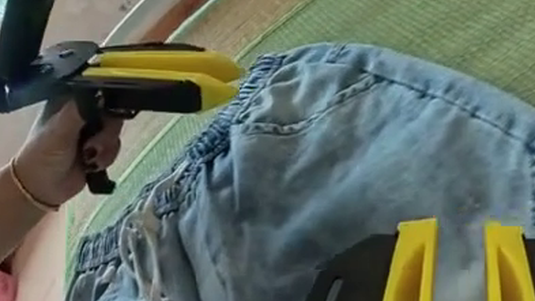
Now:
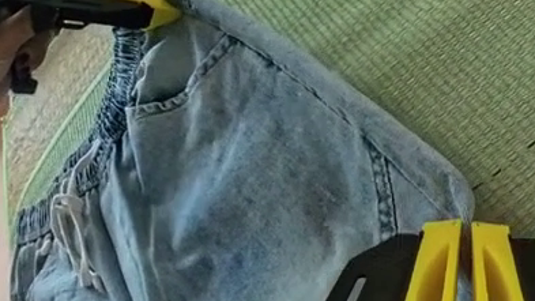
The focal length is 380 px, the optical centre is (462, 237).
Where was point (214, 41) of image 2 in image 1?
moved
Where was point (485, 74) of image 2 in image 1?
out of view
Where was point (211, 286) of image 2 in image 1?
out of view
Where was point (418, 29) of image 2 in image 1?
out of view
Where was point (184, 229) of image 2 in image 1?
[285, 245]
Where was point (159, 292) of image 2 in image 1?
out of view
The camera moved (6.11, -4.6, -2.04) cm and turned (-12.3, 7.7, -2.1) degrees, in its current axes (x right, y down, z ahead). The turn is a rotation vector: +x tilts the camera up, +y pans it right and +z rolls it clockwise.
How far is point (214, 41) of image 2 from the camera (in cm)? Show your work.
Match in image 1: it moved, so can't triangulate
Depth by eye ~ 26.4 cm
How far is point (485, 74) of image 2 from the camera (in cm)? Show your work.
Match in image 1: out of view, so can't triangulate
Depth by eye ~ 24.6 cm
